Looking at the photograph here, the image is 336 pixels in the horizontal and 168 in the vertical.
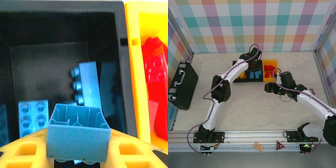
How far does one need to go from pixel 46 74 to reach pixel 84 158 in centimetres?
12.0

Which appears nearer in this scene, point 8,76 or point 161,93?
point 8,76

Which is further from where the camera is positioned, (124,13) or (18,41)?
(18,41)

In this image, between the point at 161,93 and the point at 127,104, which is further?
the point at 161,93

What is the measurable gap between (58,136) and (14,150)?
0.070ft

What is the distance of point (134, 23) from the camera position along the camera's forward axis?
11.4 cm

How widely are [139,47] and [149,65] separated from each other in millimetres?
50

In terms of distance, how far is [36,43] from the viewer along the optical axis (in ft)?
0.533

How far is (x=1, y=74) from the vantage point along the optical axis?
12.2cm

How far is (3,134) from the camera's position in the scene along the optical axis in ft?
0.368

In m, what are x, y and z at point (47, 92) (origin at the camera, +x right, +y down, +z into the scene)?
(-0.046, 0.010, 0.168)

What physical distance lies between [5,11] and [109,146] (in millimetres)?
107

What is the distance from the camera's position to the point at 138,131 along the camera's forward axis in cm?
11.5

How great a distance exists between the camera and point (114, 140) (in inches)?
2.85

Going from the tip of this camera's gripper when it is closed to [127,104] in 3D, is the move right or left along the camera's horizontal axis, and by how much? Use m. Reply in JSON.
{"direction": "right", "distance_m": 0.040}

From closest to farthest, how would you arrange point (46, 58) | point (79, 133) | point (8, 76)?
point (79, 133), point (8, 76), point (46, 58)

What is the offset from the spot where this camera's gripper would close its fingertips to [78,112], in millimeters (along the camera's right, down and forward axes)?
(1, -16, 2)

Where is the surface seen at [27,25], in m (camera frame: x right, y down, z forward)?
(-0.049, -0.050, 0.116)

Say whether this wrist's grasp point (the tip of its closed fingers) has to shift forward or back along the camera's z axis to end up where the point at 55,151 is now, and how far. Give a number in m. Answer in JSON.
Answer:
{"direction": "back", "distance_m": 0.025}

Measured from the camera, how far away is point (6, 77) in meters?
0.136

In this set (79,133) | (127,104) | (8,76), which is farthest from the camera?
(8,76)

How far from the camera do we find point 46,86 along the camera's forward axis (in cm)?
16.8

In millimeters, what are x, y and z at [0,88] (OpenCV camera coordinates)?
(-74, 4, 117)

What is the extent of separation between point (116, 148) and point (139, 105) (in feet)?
0.187

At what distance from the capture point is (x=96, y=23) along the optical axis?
130mm

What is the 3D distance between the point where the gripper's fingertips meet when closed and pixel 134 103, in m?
0.055

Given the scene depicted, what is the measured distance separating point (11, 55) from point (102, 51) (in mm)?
106
